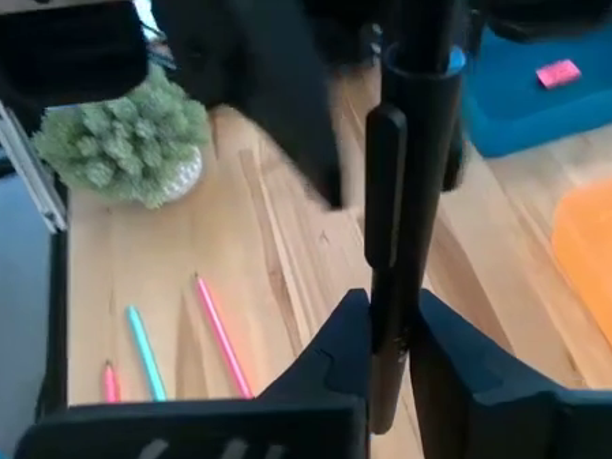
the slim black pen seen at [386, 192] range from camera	7.1 cm
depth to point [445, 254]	42.6 cm
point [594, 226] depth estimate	40.5 cm
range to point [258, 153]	54.0 cm
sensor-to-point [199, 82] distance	12.9 cm
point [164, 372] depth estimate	43.1 cm
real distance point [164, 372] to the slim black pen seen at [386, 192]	41.3 cm
